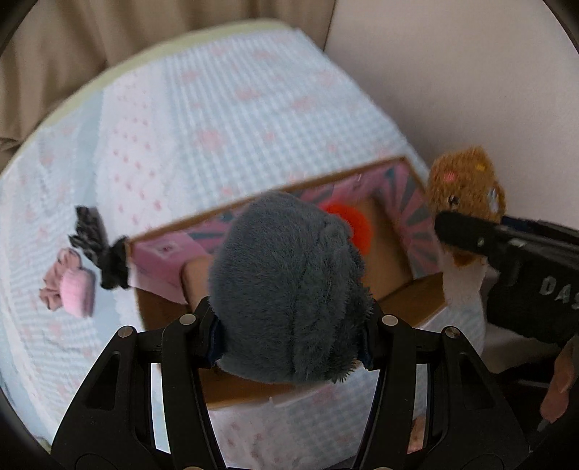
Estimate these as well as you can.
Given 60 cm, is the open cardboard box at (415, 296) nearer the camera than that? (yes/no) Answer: Yes
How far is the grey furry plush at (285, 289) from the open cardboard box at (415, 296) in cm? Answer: Approx. 23.3 cm
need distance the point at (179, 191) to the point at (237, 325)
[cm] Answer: Approx. 29.2 cm
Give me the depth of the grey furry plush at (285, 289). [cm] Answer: Approx. 7.8 cm
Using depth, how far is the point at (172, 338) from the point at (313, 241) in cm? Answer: Approx. 6.4 cm
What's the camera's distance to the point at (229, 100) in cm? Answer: Approx. 37.4 cm
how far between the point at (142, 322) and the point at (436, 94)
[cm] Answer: Approx. 64.2 cm
